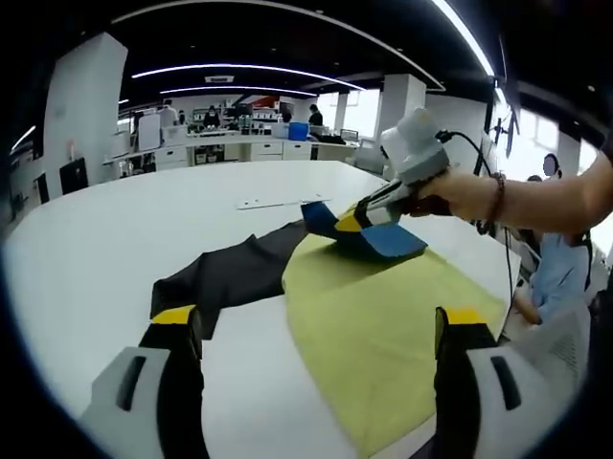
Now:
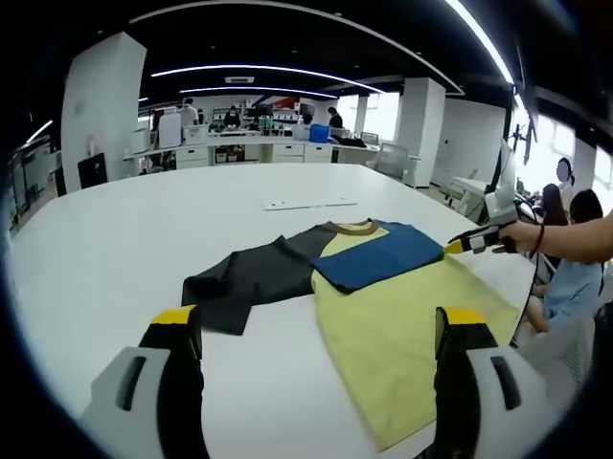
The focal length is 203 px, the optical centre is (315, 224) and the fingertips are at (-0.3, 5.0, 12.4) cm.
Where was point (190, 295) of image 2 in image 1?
[159, 298]
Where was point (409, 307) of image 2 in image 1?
[388, 305]
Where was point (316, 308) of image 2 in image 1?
[287, 309]
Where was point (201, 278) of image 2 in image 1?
[171, 281]
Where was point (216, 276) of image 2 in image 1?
[186, 279]
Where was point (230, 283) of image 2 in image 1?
[200, 285]
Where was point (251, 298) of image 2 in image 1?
[221, 301]
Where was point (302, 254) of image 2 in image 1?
[273, 254]
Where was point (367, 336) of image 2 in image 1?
[342, 337]
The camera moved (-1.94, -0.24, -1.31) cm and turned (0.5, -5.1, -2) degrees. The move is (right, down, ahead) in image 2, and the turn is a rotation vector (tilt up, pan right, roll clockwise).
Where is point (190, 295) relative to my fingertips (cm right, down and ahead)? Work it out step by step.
In image 1: (159, 298)
Lens distortion: too large to triangulate
Depth ≈ 22.9 cm
Right of the camera ≈ -17.4 cm
Down from the camera ≈ 9.8 cm
From the fingertips = (right, down, depth) - fingertips = (-17.4, 9.8, 22.9) - (-0.3, 5.0, 12.4) = (-17.1, 4.8, 10.5) cm
If I closed now, would that point be between the fingertips? no
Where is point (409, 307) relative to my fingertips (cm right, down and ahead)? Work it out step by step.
In image 1: (388, 305)
Lens distortion: too large to triangulate
Depth ≈ 27.0 cm
Right of the camera ≈ 14.5 cm
Down from the camera ≈ 12.8 cm
From the fingertips = (right, down, depth) - fingertips = (14.5, 12.8, 27.0) - (-0.3, 5.0, 12.4) = (14.8, 7.8, 14.6) cm
If I closed now, would that point be between the fingertips? no
